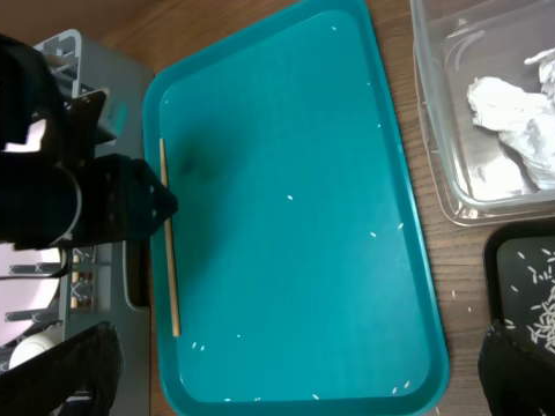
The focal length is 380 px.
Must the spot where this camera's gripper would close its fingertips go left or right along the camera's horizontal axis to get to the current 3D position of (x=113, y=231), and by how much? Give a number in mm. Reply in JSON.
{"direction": "left", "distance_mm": 131}

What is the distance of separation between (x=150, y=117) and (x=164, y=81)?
0.05 metres

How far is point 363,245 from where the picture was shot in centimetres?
34.3

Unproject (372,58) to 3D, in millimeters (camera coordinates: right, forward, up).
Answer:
(93, 358, 145)

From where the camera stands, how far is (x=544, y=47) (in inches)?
11.44

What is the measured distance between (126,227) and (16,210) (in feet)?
0.23

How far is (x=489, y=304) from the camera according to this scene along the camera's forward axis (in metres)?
0.29

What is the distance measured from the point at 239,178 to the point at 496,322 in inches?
11.09

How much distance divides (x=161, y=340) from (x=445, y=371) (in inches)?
11.76

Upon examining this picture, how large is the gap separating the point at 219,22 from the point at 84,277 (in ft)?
1.12

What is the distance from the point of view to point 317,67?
39.3cm

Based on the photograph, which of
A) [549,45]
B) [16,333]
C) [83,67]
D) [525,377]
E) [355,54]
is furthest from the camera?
[16,333]

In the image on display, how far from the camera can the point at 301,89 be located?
0.40 m

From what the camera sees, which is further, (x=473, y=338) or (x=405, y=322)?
(x=405, y=322)

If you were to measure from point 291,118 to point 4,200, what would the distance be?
0.26 m

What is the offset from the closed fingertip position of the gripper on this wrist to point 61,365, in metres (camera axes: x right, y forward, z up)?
(-0.047, -0.020, 0.004)

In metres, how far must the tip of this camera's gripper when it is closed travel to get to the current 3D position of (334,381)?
0.28

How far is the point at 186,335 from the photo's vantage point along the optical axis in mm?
427

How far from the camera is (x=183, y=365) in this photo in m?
0.42

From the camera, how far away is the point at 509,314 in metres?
0.28

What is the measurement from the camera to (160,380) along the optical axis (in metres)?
0.42

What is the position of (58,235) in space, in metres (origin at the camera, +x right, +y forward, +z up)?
(-0.157, 0.277, -0.019)

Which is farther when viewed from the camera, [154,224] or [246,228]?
[246,228]

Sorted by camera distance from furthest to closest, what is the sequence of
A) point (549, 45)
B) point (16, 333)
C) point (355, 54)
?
point (16, 333) → point (355, 54) → point (549, 45)

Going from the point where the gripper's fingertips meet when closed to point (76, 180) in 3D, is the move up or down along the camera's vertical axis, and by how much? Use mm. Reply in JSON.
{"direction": "up", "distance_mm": 55}

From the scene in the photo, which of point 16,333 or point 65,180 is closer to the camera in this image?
point 65,180

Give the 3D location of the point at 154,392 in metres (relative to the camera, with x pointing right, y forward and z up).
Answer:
(-0.143, 0.444, -0.215)
